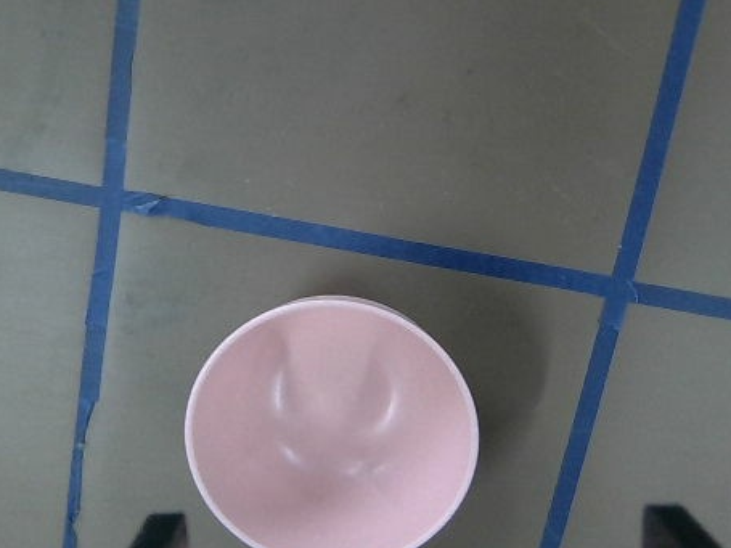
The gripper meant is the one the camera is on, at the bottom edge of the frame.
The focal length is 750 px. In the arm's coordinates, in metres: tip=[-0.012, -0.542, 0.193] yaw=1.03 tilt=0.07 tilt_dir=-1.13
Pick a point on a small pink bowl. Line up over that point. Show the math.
Small pink bowl: pixel (331, 433)
Going straight down, the gripper lands at: (401, 329)
Offset right in the picture ≈ -0.034 m
Offset up in the picture ≈ -0.056 m
Picture right, in the arm's axes = (cos(yaw), sin(yaw)) = (cos(1.03), sin(1.03)) = (0.515, 0.857)
Picture up, in the arm's axes = (-sin(yaw), cos(yaw)) = (-0.857, 0.515)
Move = offset right · picture right + offset up · picture up = -0.034 · (0.515, 0.857) + (-0.056) · (-0.857, 0.515) = (0.030, -0.058) m
Target = tip + move = (-0.012, -0.542) + (0.030, -0.058) = (0.018, -0.600) m
Distance to move = √(0.030² + (-0.058)²) = 0.065 m
Lined up already (within 0.02 m)? 0.065 ≥ 0.02, so no
